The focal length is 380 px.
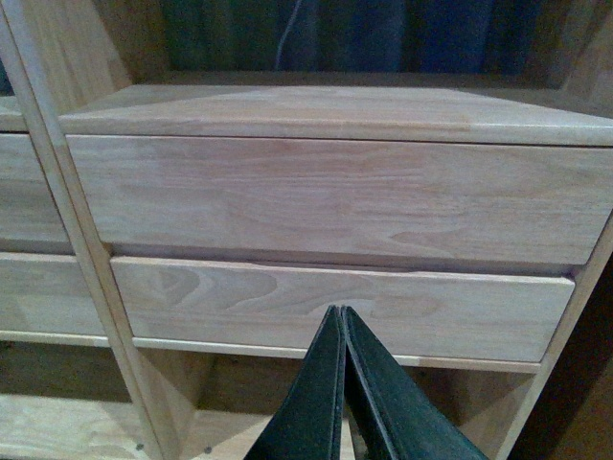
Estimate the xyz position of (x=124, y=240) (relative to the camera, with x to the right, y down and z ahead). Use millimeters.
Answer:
(-215, 7, 450)

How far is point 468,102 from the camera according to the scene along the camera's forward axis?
422 millimetres

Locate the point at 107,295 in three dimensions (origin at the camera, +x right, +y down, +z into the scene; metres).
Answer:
(-0.264, 0.081, 0.503)

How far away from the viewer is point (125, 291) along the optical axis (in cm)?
49.9

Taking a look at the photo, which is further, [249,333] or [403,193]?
[249,333]

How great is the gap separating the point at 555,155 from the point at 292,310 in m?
0.331

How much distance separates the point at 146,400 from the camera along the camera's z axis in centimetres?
62.9

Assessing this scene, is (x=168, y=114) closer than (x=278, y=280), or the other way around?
(x=168, y=114)

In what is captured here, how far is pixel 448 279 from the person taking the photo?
439 millimetres

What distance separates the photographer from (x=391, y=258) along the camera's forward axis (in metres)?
0.440

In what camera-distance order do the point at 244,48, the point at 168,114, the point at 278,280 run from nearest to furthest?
the point at 168,114 → the point at 278,280 → the point at 244,48

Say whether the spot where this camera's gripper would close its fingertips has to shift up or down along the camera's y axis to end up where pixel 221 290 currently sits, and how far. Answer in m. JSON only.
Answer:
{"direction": "down", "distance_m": 0.048}

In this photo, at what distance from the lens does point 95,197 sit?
41.9 cm

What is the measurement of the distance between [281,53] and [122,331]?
1.789 feet

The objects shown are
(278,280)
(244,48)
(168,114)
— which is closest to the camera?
(168,114)

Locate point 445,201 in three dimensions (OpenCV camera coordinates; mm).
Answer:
(140, -33, 385)

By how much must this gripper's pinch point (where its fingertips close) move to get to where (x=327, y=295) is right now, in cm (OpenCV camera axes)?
(1.7, 5.3, 36.9)

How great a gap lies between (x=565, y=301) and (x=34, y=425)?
1.074 metres

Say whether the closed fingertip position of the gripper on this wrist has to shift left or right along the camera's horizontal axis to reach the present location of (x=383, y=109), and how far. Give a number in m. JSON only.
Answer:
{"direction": "right", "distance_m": 0.071}

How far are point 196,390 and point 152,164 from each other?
667mm

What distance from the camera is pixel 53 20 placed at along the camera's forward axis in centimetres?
36.0

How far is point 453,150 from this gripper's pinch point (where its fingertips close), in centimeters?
30.4

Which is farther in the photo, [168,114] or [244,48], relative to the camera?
[244,48]

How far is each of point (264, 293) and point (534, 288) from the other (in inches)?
12.54

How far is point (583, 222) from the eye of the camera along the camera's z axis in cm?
38.5

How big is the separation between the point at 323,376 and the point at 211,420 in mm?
917

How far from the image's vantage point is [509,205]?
381mm
